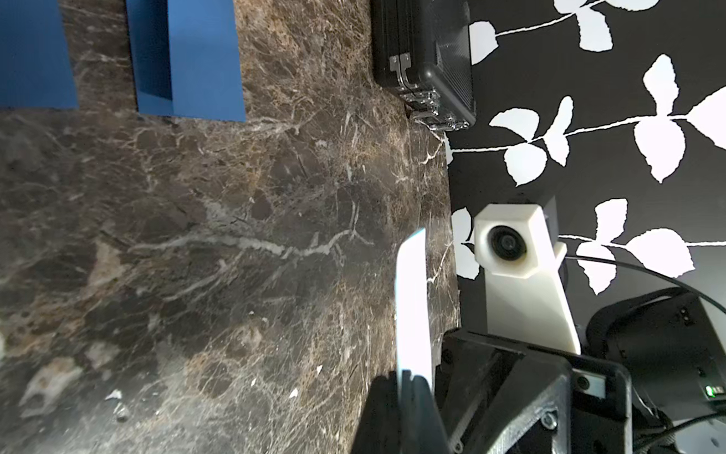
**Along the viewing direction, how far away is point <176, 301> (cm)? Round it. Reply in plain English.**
The distance between the lens and point <176, 301> is 18 centimeters.

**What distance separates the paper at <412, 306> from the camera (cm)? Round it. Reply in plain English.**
From the viewpoint of this photo, the paper at <412, 306> is 10 centimeters away.

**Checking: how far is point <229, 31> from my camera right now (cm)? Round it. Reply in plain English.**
Point <229, 31> appears at a camera distance of 20 centimeters.

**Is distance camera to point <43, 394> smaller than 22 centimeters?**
Yes

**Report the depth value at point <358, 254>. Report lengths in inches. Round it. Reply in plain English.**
Point <358, 254> is at a depth of 13 inches.

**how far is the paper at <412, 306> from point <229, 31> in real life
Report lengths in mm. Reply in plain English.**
Point <229, 31> and the paper at <412, 306> are 172 millimeters apart.

